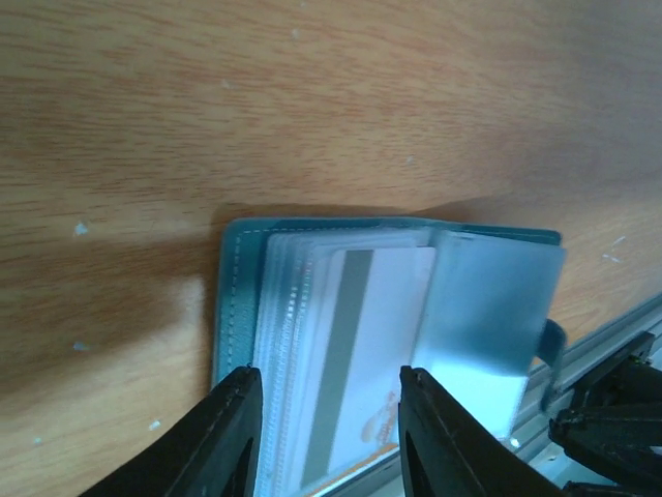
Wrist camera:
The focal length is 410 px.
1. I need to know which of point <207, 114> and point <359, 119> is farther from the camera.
point <359, 119>
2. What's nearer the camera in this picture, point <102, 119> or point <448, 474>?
point <448, 474>
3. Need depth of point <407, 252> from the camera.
roughly 0.140 meters
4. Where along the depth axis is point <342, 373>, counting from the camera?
roughly 0.136 meters
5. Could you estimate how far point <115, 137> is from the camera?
roughly 0.087 meters
